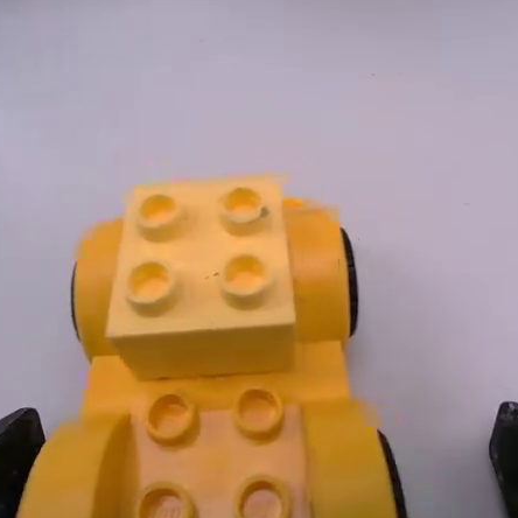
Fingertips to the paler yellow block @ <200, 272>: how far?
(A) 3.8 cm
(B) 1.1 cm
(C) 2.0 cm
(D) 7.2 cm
(A)

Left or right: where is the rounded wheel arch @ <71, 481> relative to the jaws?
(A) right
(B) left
(B)

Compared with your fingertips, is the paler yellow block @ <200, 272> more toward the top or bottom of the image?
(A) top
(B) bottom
(A)

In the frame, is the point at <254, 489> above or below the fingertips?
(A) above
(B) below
(B)

